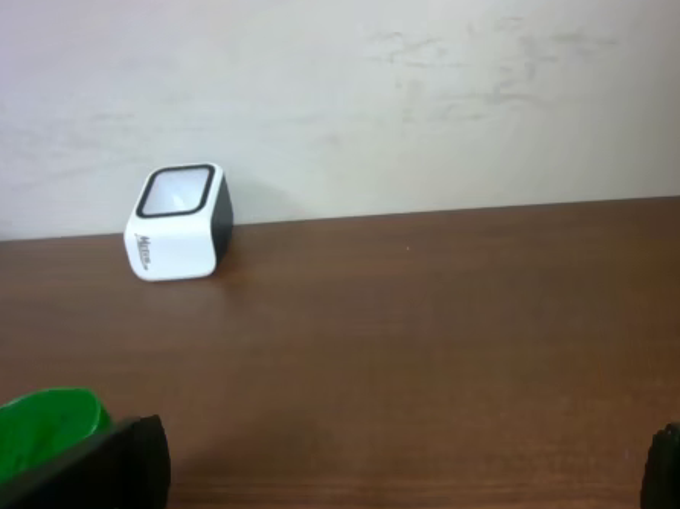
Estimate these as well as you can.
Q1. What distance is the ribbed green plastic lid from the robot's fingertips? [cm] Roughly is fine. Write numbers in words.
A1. Twenty-four centimetres.

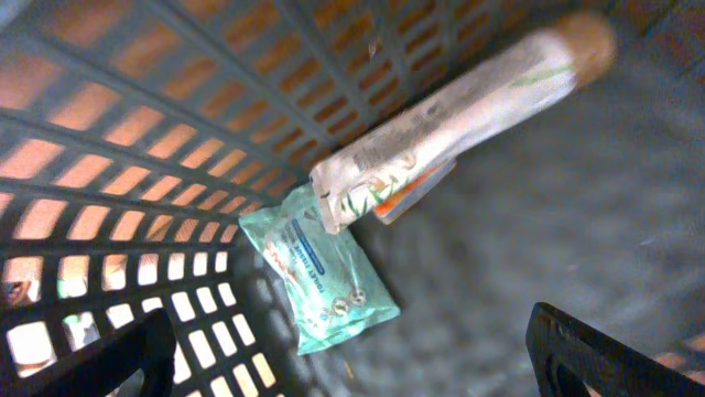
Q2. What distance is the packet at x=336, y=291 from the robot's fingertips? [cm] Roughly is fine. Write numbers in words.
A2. Eighteen centimetres.

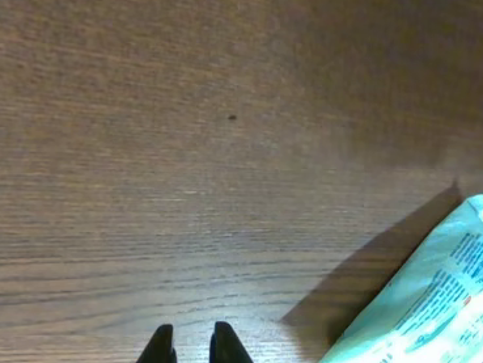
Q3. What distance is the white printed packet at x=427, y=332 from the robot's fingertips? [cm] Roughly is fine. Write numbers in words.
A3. Seventeen centimetres.

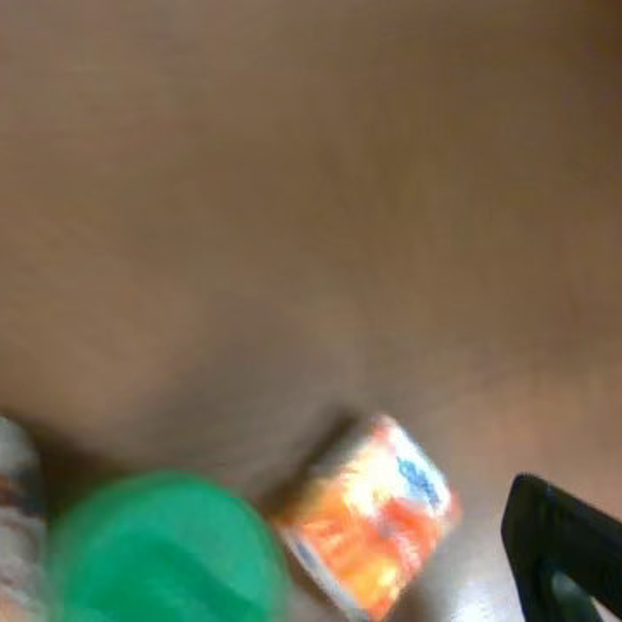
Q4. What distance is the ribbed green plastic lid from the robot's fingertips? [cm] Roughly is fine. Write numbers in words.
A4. Six centimetres.

